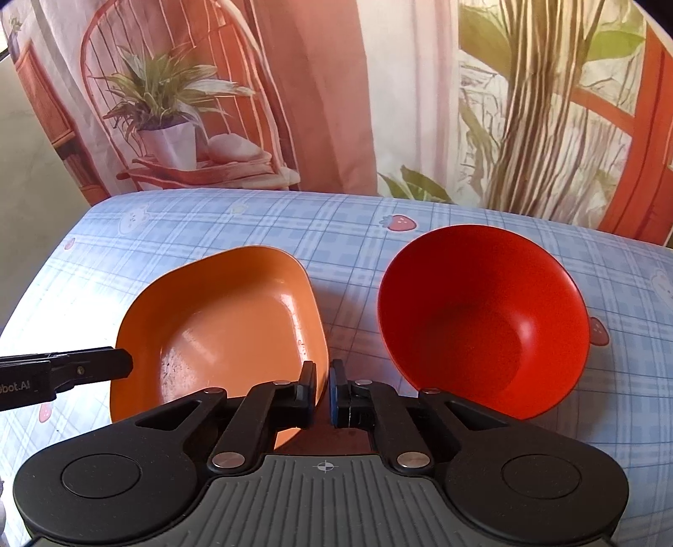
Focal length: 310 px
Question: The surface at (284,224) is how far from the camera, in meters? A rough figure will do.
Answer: 0.29 m

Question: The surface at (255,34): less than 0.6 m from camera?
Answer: Yes

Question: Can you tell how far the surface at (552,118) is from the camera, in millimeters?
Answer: 211 mm

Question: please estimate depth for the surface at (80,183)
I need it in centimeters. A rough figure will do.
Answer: 66 cm

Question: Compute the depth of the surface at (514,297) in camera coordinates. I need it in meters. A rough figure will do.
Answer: 0.18 m

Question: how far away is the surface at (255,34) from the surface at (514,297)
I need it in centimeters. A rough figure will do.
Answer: 36 cm

